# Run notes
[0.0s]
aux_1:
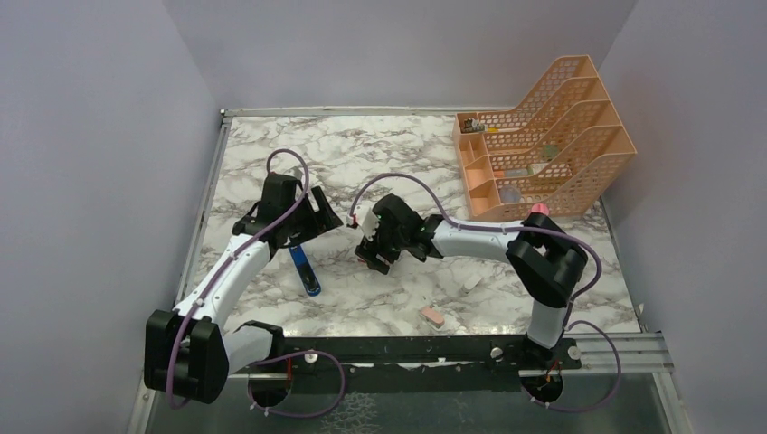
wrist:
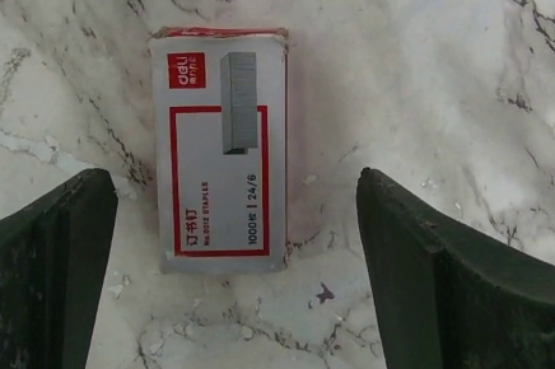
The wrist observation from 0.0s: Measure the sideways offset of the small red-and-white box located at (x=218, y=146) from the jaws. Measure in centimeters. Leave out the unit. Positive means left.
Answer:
0.4
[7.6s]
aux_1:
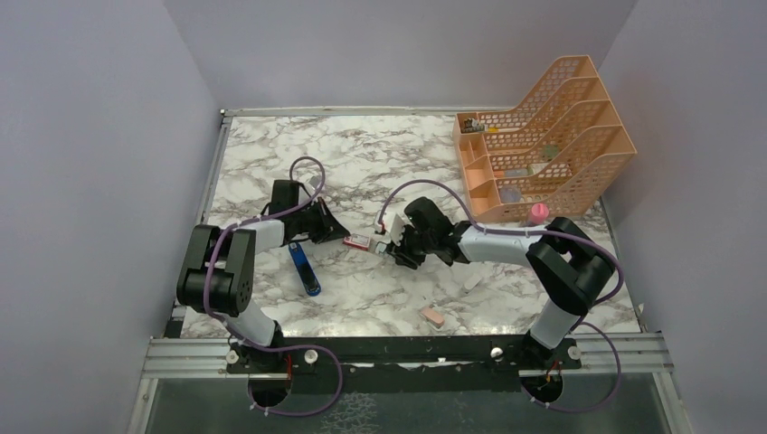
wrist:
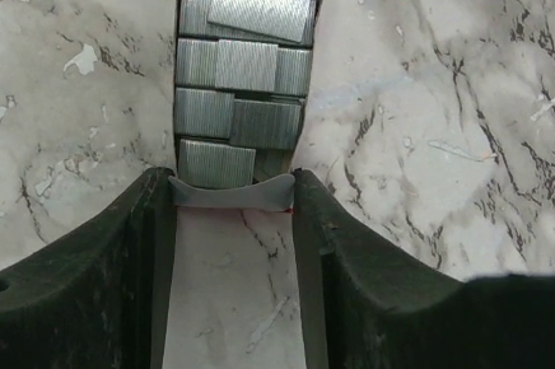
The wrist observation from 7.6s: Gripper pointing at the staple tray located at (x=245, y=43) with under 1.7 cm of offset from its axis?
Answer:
No
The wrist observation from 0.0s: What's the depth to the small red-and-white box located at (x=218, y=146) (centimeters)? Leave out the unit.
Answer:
15.3
